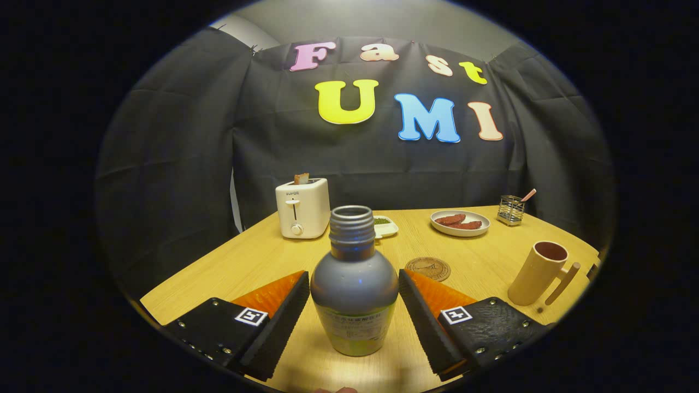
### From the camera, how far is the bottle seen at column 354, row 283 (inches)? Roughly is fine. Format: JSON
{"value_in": 4}

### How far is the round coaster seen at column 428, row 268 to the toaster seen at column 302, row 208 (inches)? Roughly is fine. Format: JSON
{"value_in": 13}

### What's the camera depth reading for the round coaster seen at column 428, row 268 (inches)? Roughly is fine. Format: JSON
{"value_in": 12}

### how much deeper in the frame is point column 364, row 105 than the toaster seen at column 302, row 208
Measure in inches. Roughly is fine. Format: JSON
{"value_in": 11}

